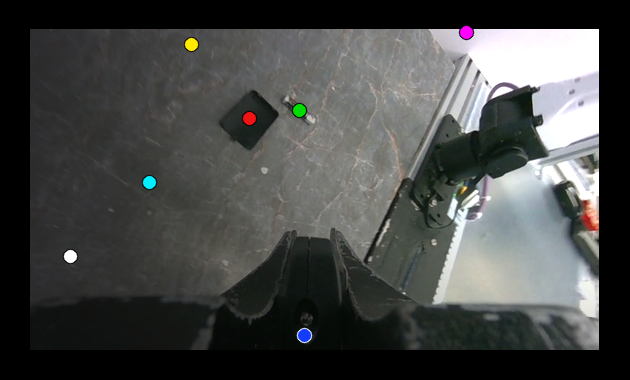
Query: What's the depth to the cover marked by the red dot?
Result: 32.8 cm
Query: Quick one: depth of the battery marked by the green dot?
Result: 36.2 cm
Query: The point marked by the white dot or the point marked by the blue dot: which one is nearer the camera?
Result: the point marked by the blue dot
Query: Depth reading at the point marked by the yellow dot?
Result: 31.7 cm
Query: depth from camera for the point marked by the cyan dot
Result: 26.3 cm
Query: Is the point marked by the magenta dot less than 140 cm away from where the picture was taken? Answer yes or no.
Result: yes
